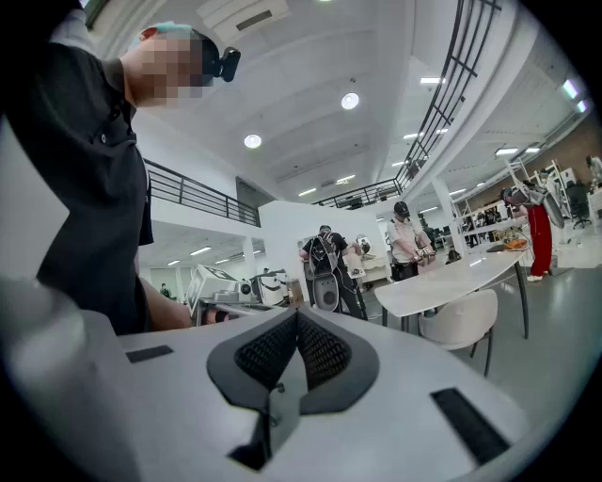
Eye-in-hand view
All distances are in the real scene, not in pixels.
Query: How far off is the spot at pixel (x=193, y=190) from the spot at pixel (x=203, y=198)? Round it. Tell me briefly.
Result: They're about 1 foot apart.
Query: how far the spot at pixel (x=293, y=271) from the spot at pixel (x=287, y=213)
Round it. Tell me briefly.
Result: 7 feet or so.
Query: Need the closer of the spot at pixel (x=228, y=123) and the spot at pixel (x=284, y=168) to the camera. Tell me briefly.
Result: It's the spot at pixel (x=228, y=123).
Query: I want the one farther from the camera, the spot at pixel (x=287, y=213) or the spot at pixel (x=367, y=163). Tell me briefly.
Result: That's the spot at pixel (x=367, y=163).
